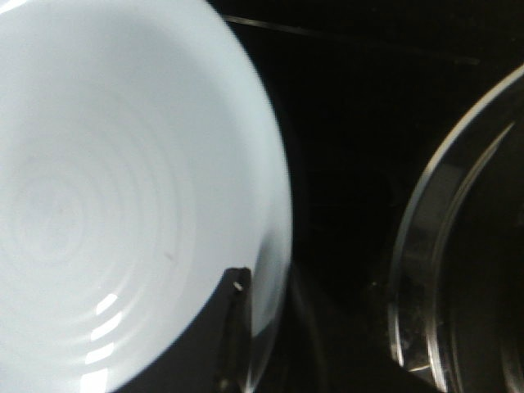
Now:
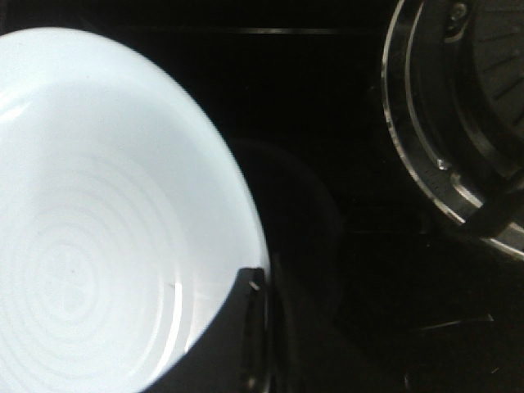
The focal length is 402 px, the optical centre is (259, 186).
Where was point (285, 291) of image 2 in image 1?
on the gripper
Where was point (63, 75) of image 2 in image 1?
out of view
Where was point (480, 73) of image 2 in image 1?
out of view
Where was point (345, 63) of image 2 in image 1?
[335, 227]
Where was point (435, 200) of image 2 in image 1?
out of view
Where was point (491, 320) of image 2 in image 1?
out of view
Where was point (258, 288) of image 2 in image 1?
on the gripper
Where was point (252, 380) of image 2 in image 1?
on the gripper
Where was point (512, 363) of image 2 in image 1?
out of view
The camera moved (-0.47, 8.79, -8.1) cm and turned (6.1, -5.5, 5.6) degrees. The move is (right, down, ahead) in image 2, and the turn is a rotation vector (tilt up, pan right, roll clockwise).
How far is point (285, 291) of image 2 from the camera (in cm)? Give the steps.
Same point in image 1: it moves with the camera, so can't triangulate
Depth ≈ 9.5 cm
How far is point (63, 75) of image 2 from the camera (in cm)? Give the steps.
Same point in image 1: out of view, so can't triangulate
Depth ≈ 13.9 cm
